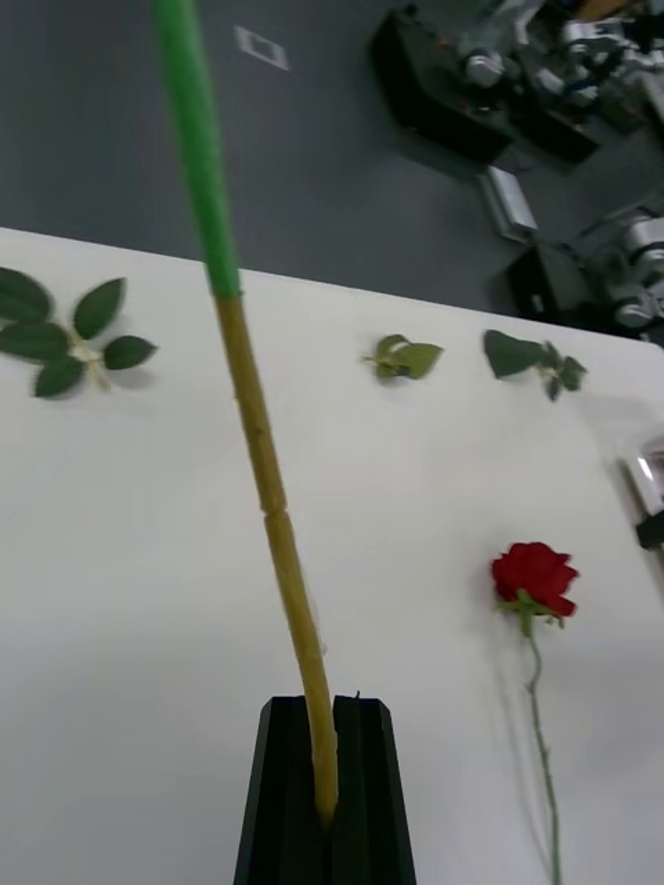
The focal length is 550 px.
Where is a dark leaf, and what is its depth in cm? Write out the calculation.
Position in the image: (103, 306)
Opposite edges: (76, 330), (125, 281)
Span in the image = √((125 − 76)² + (330 − 281)²) = 69 px
True span ≈ 5.7 cm
Depth = focal length × true span / span in the image = 550 × 5.7 / 69 = 45.4 cm
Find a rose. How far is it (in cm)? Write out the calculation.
Position in the image: (545, 575)
Opposite edges: (491, 569), (568, 583)
Span in the image = √((568 − 491)² + (583 − 569)²) = 78 px
True span ≈ 7.8 cm
Depth = focal length × true span / span in the image = 550 × 7.8 / 78 = 55.0 cm
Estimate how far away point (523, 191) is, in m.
3.07
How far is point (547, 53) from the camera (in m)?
3.76
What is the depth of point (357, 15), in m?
2.83
